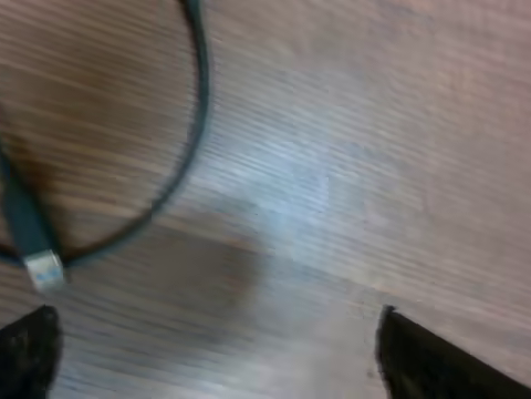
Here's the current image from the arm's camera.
1. Set the gripper width for the silver connector seen at <43, 265>: how wide is it in inches?
~0.5 inches
